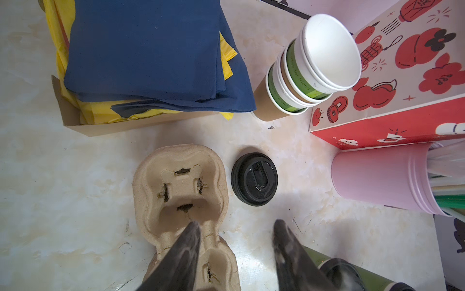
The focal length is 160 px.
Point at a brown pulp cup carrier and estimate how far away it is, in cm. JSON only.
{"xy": [181, 186], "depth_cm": 23.2}
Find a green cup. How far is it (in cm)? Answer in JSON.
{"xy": [370, 276], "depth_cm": 28.6}
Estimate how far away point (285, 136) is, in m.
0.35
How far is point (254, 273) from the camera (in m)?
0.28
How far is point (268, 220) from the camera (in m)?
0.31
